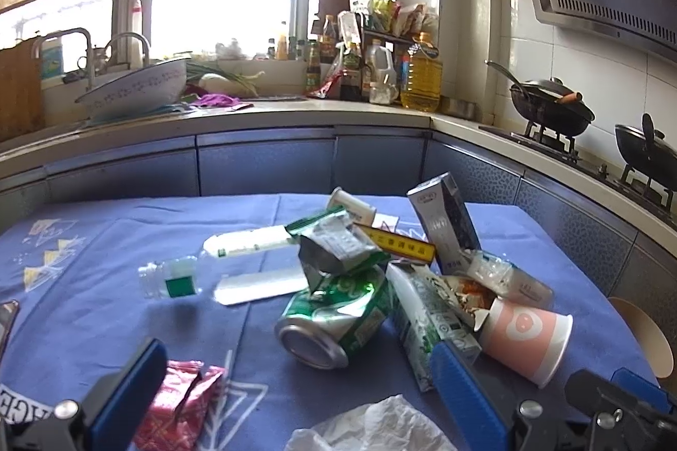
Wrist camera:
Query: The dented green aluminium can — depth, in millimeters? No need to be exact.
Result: 221 millimeters.
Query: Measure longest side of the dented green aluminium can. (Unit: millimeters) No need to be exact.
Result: 105 millimeters or so.
